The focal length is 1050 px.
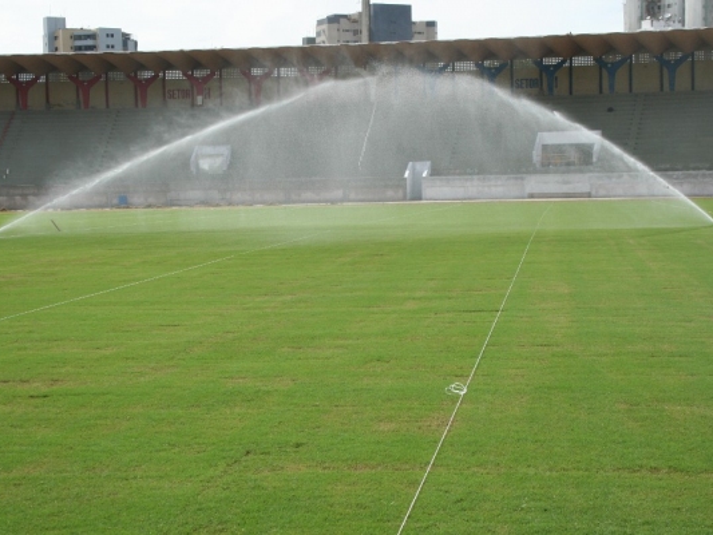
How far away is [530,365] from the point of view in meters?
9.39

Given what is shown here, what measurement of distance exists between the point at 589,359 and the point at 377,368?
1968mm

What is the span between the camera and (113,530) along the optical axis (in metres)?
5.48

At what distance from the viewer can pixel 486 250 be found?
836 inches

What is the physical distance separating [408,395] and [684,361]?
9.22 feet

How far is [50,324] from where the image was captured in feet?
40.8

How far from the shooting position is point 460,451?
264 inches

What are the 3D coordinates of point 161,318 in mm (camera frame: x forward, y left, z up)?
(12712, 2367, -624)

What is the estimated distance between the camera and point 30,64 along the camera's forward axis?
70.6m

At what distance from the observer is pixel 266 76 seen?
234 ft

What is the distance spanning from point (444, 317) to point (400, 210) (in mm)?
30281

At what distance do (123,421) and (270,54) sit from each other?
62679mm

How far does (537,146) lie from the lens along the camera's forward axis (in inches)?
2417

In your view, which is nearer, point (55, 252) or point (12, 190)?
point (55, 252)

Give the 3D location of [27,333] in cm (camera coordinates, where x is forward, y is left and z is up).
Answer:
(1178, 370, -74)

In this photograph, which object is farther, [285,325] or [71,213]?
[71,213]

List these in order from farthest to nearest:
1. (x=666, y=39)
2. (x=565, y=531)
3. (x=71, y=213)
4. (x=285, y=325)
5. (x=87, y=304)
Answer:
(x=666, y=39) → (x=71, y=213) → (x=87, y=304) → (x=285, y=325) → (x=565, y=531)

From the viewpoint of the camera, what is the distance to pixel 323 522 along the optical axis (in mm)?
5526

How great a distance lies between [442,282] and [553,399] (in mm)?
7791

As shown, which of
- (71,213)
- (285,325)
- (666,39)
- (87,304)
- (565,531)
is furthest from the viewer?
(666,39)

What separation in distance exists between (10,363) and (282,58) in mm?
60884

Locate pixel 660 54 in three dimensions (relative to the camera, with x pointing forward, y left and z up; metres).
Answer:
(66.37, -19.13, 13.44)

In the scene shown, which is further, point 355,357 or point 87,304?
point 87,304
